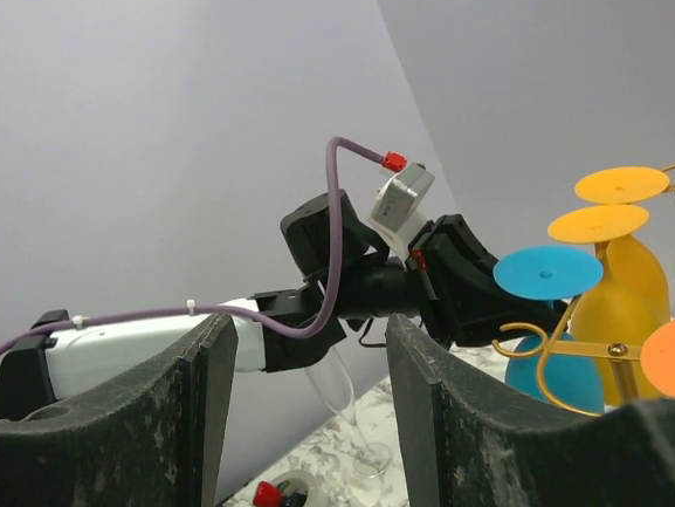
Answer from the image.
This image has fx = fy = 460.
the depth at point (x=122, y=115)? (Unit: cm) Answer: 67.8
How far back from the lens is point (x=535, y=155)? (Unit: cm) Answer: 78.6
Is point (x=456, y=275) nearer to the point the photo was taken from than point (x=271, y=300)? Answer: Yes
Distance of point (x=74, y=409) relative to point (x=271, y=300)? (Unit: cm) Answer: 37.0
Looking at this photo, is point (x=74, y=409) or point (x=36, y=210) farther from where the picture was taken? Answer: point (x=36, y=210)
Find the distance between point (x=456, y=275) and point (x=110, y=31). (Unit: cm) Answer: 62.3
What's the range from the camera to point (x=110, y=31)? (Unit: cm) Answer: 66.4
